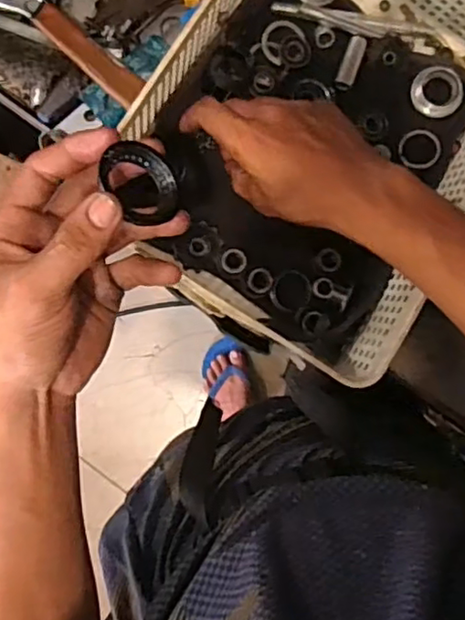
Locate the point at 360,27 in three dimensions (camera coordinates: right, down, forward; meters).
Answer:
(0.108, -0.238, 0.505)

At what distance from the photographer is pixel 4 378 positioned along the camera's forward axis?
0.331m

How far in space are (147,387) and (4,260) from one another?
1.078 meters

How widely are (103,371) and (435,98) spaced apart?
99.9cm

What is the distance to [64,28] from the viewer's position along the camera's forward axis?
51.0 centimetres

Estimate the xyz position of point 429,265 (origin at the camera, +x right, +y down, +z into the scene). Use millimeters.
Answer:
(124, -29, 389)

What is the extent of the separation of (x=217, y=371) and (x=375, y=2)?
921 millimetres

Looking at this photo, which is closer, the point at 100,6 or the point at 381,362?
the point at 381,362

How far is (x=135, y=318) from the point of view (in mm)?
1366

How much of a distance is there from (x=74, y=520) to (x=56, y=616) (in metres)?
0.049

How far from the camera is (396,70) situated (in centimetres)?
51.8

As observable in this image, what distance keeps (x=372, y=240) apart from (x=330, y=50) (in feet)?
0.711

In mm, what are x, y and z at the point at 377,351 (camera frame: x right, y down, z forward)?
(106, 29, 457)

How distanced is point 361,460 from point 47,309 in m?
0.247

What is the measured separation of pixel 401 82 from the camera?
52.2cm

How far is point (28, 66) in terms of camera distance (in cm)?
51.3

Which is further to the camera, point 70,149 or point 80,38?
point 80,38

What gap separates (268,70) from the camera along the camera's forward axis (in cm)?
49.7

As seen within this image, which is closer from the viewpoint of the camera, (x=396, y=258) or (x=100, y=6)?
(x=396, y=258)

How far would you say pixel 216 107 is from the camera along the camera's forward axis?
42.6cm

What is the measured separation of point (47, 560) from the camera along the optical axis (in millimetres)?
365

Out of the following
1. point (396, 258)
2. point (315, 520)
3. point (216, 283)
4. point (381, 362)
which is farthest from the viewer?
point (216, 283)

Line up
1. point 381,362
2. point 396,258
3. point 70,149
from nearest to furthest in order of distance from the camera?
point 70,149
point 396,258
point 381,362
